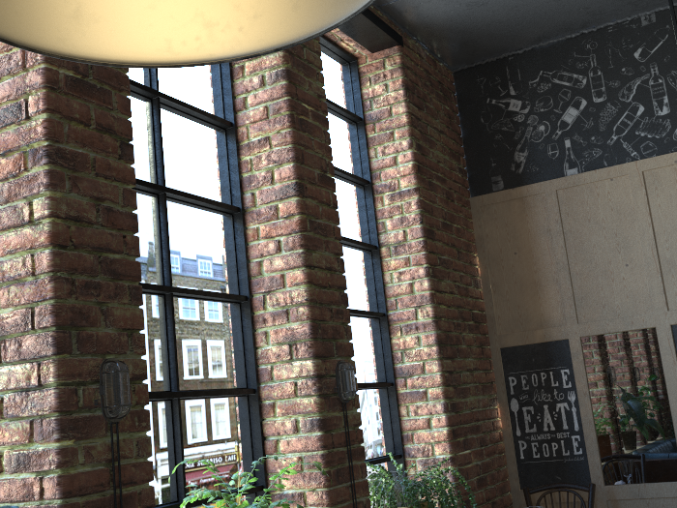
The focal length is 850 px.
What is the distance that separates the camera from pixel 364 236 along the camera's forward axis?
168 inches

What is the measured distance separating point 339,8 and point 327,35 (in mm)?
3210

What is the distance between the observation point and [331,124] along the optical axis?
13.7ft

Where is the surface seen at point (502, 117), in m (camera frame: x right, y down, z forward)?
(0.95, -0.79, 4.95)

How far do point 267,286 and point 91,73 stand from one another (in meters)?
1.16

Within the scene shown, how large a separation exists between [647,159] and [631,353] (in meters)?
1.02

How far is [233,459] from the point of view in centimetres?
298

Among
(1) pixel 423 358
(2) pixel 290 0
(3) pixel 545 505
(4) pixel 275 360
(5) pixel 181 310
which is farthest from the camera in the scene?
(3) pixel 545 505

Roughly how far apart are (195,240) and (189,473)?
0.80m

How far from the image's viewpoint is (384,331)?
4.23m

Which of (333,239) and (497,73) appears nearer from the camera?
(333,239)

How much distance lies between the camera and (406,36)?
178 inches

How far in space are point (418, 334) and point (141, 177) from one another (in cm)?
184

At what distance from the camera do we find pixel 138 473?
213 cm

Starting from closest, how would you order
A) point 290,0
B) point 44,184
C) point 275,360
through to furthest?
point 290,0
point 44,184
point 275,360

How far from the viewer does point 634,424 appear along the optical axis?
174 inches

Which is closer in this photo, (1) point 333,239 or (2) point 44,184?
(2) point 44,184

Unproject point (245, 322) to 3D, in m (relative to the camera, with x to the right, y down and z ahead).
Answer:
(-0.35, 0.26, 3.17)

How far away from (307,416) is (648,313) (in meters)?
2.23

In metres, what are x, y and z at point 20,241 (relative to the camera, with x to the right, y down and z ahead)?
(-0.78, -0.03, 2.06)

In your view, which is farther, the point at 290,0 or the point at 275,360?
the point at 275,360

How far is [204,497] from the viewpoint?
8.72 feet

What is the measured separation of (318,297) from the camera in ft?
10.3
